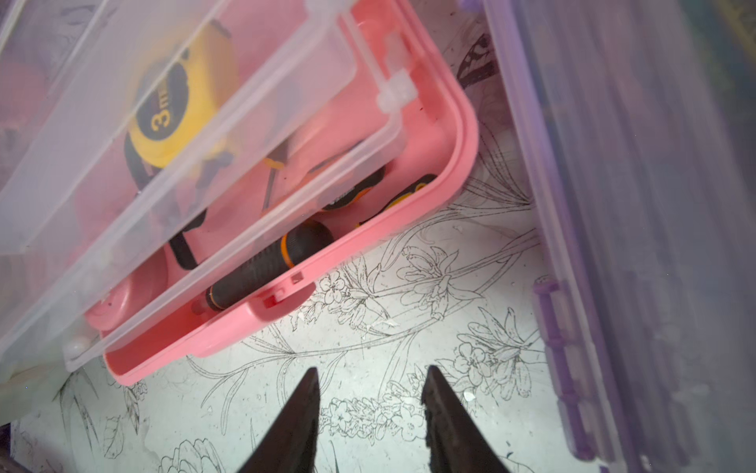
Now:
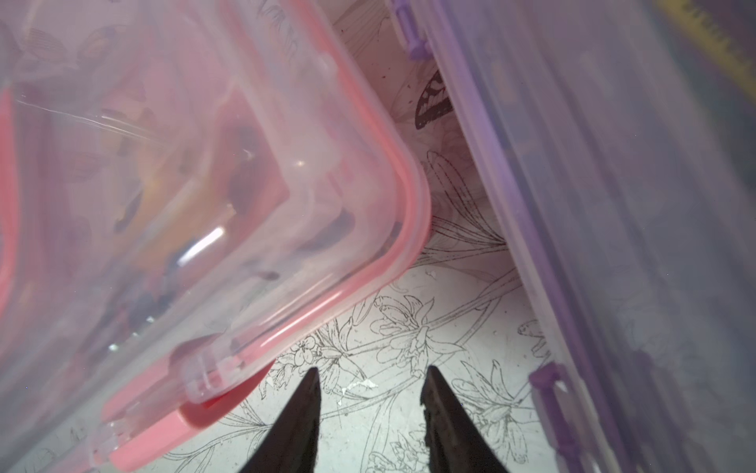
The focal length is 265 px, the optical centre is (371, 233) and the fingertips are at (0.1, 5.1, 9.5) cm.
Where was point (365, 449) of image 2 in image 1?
[384, 377]
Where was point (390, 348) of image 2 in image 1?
[413, 292]
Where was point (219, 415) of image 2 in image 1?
[273, 319]
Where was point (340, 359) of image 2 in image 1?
[367, 300]
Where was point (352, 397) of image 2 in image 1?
[376, 333]
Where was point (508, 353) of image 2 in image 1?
[523, 302]
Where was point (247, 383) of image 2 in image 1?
[294, 300]
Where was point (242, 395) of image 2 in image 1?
[290, 309]
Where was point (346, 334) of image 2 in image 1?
[374, 278]
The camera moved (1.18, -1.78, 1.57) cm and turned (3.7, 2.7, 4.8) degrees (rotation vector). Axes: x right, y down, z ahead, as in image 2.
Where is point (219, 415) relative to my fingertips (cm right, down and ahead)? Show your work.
Same point in image 1: (273, 319)
Lens distortion: small
With the camera's turn undone = (273, 319) rotated by (-3.7, -2.7, -4.8) degrees = (265, 349)
Shift in y = 349 − 415 = -66 px
Pixels from centre = 349 − 233 = 116 px
Depth = (focal length × move down − pixels from centre × move ahead) ÷ shift = (265 × (-1.78) − 116 × 1.57) ÷ (-66) = (-471.7 − 182.12) ÷ (-66) = -653.82 ÷ (-66) = 9.9 cm
Right of the camera ≈ -5.7 cm
Down from the camera ≈ 6.4 cm
From the fingertips = (right, down, depth) − fingertips = (-5.7, 6.4, 9.9) − (0.1, 5.1, 9.5) = (-5.8, 1.3, 0.4) cm
If I closed now, would that point be between the fingertips? no
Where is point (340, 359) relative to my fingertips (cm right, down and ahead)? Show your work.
Same point in image 1: (367, 300)
Lens distortion: small, but non-square pixels can throw off triangulation
Depth by eye ≈ 16.6 cm
Right of the camera ≈ -1.9 cm
Down from the camera ≈ 7.4 cm
From the fingertips = (right, down, depth) − fingertips = (-1.9, 7.4, 16.6) − (0.1, 5.1, 9.5) = (-2.0, 2.3, 7.1) cm
If I closed now, would that point be between the fingertips? no
